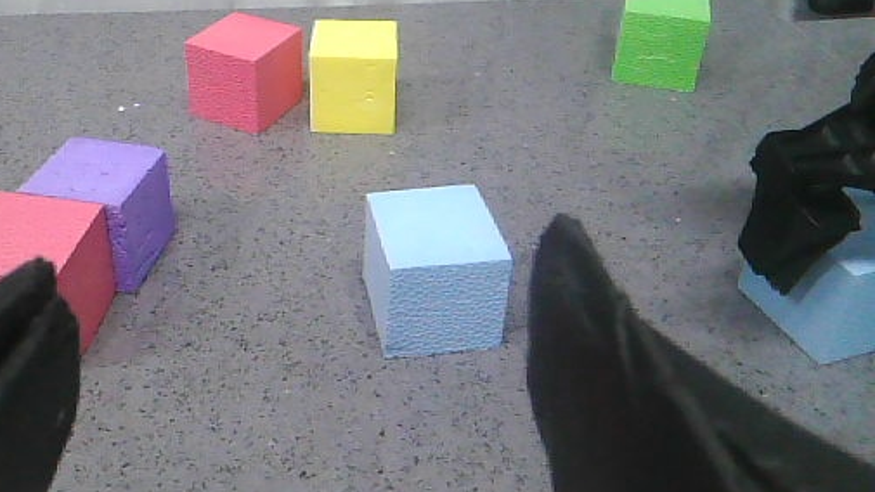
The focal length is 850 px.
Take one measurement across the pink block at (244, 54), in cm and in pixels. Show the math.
Physical span ≈ 8.7 cm
Edge pixels: (244, 14), (244, 129)
Span in pixels = 129 − 14 = 115 px
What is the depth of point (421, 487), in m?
0.362
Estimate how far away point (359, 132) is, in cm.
60.4
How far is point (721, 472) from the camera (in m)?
0.070
